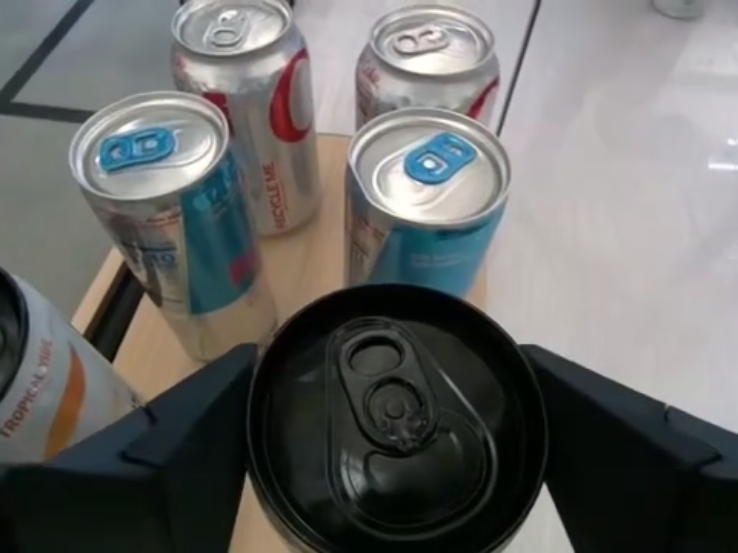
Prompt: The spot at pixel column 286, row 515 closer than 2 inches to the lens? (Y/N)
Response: N

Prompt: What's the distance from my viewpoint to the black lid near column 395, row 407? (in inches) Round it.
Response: 4 inches

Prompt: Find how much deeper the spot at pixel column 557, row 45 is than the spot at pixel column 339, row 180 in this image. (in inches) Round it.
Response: 7 inches

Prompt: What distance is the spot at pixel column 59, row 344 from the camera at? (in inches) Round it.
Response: 4 inches

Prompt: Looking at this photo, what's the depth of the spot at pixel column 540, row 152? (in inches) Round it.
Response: 17 inches

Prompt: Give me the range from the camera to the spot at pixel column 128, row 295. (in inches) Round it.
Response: 12 inches

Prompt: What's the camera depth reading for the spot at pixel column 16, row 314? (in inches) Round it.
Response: 4 inches

